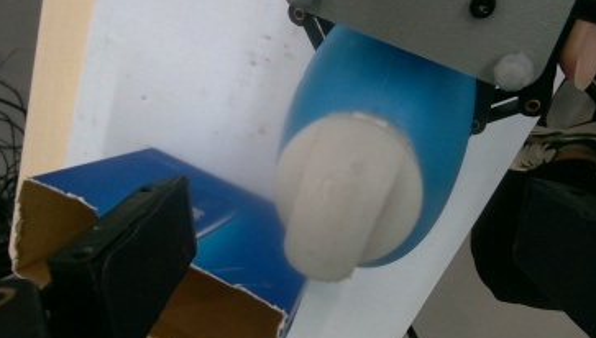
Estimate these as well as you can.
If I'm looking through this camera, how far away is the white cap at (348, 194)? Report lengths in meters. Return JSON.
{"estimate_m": 0.056}
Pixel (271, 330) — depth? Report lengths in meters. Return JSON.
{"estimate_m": 0.367}
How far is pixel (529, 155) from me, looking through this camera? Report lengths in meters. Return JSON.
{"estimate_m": 0.709}
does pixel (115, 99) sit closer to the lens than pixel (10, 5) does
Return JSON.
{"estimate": true}
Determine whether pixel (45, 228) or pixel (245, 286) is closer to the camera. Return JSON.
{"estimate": "pixel (245, 286)"}
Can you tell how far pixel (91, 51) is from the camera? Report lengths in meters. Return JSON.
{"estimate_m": 0.449}
